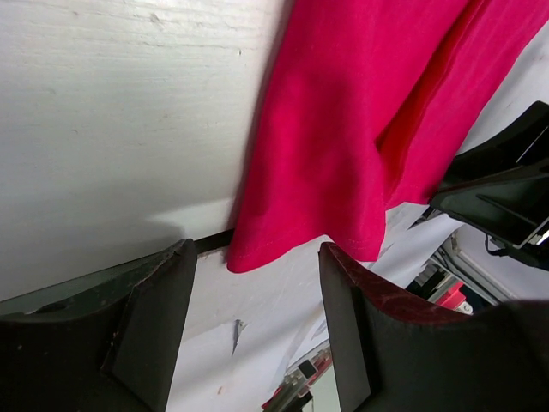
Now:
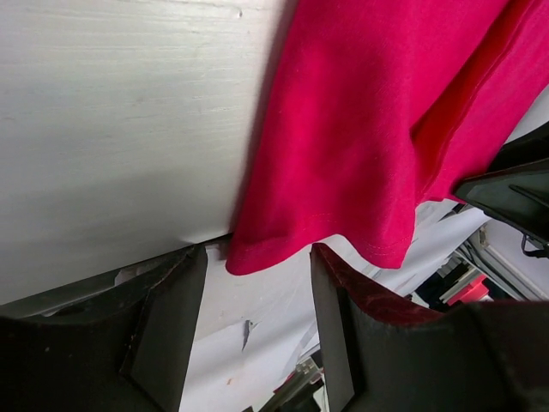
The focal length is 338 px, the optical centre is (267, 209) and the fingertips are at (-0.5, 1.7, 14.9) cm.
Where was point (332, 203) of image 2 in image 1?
[312, 203]
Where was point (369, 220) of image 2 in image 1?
[346, 215]
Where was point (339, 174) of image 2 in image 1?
[316, 177]
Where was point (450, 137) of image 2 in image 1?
[406, 147]
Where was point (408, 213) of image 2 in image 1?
[379, 211]
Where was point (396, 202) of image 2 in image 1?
[368, 200]
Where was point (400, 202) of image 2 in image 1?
[371, 201]
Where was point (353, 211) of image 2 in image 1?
[330, 209]
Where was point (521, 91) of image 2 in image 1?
[466, 107]
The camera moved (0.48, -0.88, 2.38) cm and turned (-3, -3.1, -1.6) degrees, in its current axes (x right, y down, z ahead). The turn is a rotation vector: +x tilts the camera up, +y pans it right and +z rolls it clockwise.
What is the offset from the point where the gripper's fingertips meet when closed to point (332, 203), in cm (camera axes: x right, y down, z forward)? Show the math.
Same point in image 1: (312, 203)
Lens distortion: small
Corrected for the turn = (312, 203) rotated by (3, 3.1, 1.6) degrees = (331, 187)
Disparity in y = 187 − 203 = -16 px
Pixels from centre = 187 − 209 = -22 px
Depth = (focal length × move down − pixels from centre × move ahead) / disparity = (338 × (-0.88) − (-22) × 2.38) / (-16) = (-297.44 − (-52.36)) / (-16) = -245.08 / (-16) = 15.3 cm
Right of the camera = (x − centre x) × depth / focal length = (332 − 267) × 15.3 / 338 = 2.9 cm
Down from the camera = (y − centre y) × depth / focal length = (203 − 209) × 15.3 / 338 = -0.3 cm
From the fingertips = (right, down, depth) − fingertips = (2.9, -0.3, 15.3) − (-0.5, 1.7, 14.9) = (3.4, -2.0, 0.4) cm
Is that point where the fingertips would close? no
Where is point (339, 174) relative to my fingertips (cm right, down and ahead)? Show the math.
Same point in image 1: (316, 177)
Lens distortion: small
Corrected for the turn = (316, 177) rotated by (3, 3.1, 1.6) degrees = (336, 160)
Disparity in y = 160 − 174 = -14 px
Pixels from centre = 160 − 209 = -49 px
Depth = (focal length × move down − pixels from centre × move ahead) / disparity = (338 × (-0.88) − (-49) × 2.38) / (-14) = (-297.44 − (-116.62)) / (-14) = -180.82 / (-14) = 12.9 cm
Right of the camera = (x − centre x) × depth / focal length = (339 − 267) × 12.9 / 338 = 2.7 cm
Down from the camera = (y − centre y) × depth / focal length = (174 − 209) × 12.9 / 338 = -1.3 cm
From the fingertips = (right, down, depth) − fingertips = (2.7, -1.3, 12.9) − (-0.5, 1.7, 14.9) = (3.2, -3.0, -2.0) cm
Is that point where the fingertips would close? no
